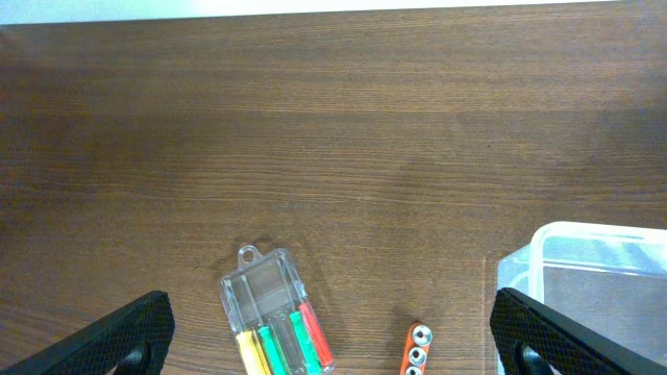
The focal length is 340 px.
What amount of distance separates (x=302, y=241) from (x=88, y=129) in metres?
0.303

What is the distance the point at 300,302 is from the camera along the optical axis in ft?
1.005

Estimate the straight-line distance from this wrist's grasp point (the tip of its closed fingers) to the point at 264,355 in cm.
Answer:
23.5

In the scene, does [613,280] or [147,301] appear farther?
[613,280]

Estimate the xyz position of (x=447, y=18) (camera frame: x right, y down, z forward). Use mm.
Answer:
(137, -207, 408)

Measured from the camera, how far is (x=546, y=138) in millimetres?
344

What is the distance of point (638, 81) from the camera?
1.166ft

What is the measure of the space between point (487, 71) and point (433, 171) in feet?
0.455

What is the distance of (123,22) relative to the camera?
18.16 inches

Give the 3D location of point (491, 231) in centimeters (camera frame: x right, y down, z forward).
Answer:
(14.8, 4.0, 31.8)

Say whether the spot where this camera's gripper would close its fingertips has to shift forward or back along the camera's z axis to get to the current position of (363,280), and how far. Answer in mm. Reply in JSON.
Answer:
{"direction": "forward", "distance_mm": 220}

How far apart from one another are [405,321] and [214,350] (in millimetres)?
176

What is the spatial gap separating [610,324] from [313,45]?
0.411 meters

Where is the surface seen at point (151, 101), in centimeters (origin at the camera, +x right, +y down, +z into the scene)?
(-22.3, -10.7, 41.0)

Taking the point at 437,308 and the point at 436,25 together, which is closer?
the point at 437,308

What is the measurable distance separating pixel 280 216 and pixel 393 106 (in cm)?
17.1

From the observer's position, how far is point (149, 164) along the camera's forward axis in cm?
38.0

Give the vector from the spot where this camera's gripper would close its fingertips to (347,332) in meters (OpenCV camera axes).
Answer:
(0.013, 0.095, 0.206)

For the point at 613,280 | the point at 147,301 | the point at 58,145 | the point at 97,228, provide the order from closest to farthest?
the point at 147,301, the point at 613,280, the point at 97,228, the point at 58,145

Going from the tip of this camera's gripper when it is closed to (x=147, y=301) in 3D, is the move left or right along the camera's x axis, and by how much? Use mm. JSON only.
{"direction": "left", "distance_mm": 46}

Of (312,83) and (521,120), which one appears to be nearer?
(521,120)

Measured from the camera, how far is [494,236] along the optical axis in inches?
12.47

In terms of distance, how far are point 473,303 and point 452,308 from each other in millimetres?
19

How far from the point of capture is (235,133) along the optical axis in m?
0.382

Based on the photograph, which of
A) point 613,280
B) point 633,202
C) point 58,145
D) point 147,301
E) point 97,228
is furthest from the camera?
point 58,145

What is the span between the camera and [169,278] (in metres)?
0.333

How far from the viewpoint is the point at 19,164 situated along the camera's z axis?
0.398 metres
